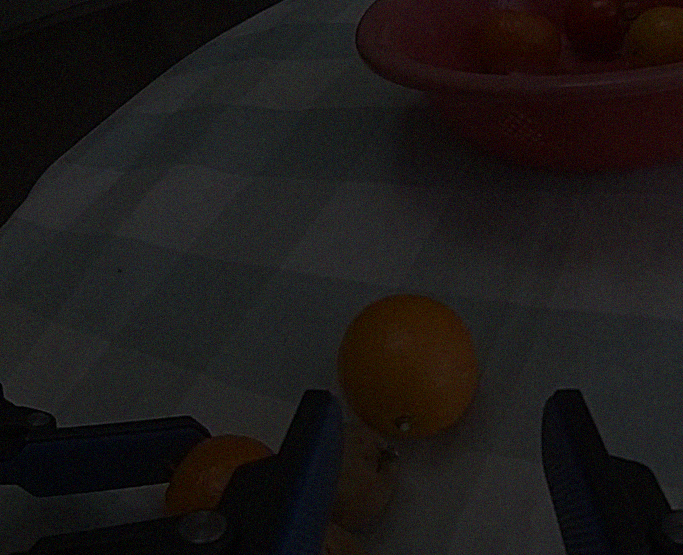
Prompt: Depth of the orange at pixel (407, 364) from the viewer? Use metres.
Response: 0.159

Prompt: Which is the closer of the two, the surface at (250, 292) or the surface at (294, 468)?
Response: surface at (294, 468)

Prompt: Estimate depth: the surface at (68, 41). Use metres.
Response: 2.959

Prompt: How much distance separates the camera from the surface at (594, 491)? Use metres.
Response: 0.085

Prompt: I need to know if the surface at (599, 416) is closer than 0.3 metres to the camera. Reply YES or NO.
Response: YES.

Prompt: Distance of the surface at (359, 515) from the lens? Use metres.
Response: 0.152

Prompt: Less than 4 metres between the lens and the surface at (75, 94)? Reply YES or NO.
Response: YES.

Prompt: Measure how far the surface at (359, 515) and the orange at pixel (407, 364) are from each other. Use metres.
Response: 0.040

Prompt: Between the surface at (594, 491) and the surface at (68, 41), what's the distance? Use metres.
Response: 3.463

